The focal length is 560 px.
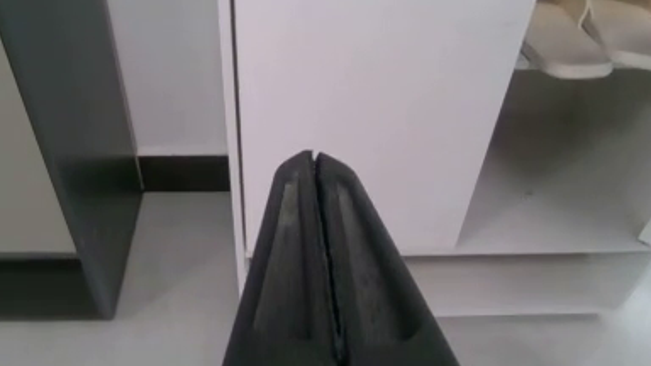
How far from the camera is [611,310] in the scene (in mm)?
829

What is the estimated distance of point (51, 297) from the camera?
74.8 centimetres

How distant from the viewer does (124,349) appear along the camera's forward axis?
0.747 metres

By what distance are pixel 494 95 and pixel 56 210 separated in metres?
0.480

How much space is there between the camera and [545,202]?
2.574 ft

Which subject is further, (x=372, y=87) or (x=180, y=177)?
(x=180, y=177)

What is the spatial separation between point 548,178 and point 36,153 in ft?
2.154

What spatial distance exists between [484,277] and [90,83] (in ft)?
1.901

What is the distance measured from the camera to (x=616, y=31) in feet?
2.111

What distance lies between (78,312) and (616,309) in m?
0.747

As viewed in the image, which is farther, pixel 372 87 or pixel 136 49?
pixel 136 49

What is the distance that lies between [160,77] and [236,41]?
39.0 cm

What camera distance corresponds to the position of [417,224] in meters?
0.676

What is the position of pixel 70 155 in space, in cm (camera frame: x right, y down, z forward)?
(-29.1, -3.2, 61.5)

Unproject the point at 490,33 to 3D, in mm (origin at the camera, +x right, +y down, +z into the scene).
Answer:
(142, -131, 515)

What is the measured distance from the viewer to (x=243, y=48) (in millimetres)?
497

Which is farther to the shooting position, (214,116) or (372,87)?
(214,116)

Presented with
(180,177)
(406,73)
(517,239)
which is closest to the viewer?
(406,73)

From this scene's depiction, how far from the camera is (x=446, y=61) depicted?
0.531 m

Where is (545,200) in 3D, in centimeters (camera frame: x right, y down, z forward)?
(28.8, 2.4, 78.7)

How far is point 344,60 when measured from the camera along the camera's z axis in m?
0.517

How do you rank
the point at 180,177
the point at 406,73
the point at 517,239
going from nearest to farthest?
1. the point at 406,73
2. the point at 517,239
3. the point at 180,177

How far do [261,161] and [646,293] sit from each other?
0.642 metres
